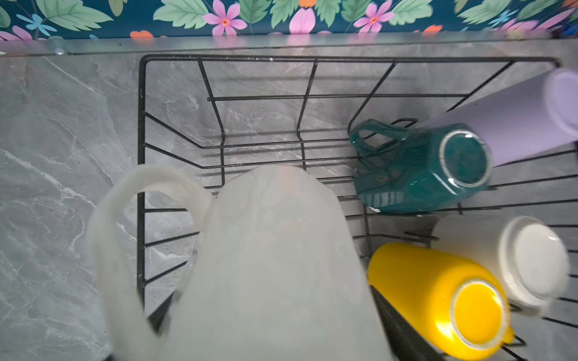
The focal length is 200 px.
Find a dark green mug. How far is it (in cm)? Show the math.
Position in the image: (426, 169)
Edge pixels: (417, 211), (421, 129)
Apparent size = √((421 - 417)² + (211 - 129)²) = 82 px
Actual size ≈ 7.6 cm
Distance from the camera = focal length · actual size / apparent size = 200 · 7.6 / 82 = 18.5 cm
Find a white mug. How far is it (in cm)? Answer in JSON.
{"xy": [510, 243], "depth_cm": 19.6}
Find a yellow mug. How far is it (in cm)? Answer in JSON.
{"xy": [442, 291], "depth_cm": 16.8}
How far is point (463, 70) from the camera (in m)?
0.350
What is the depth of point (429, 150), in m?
0.170
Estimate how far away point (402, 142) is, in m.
0.197
